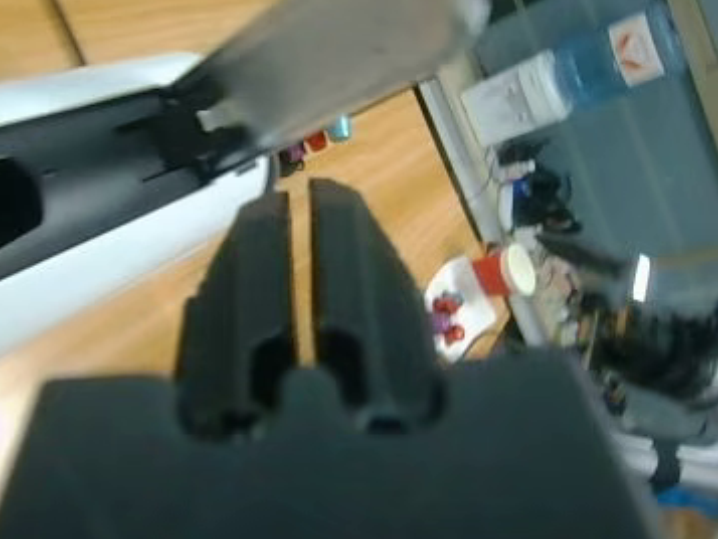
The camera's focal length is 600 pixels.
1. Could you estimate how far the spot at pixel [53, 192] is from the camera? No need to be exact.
I'd say 202 millimetres.
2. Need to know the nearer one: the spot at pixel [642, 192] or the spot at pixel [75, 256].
The spot at pixel [75, 256] is closest.
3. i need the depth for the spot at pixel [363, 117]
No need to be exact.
Roughly 845 millimetres from the viewpoint.
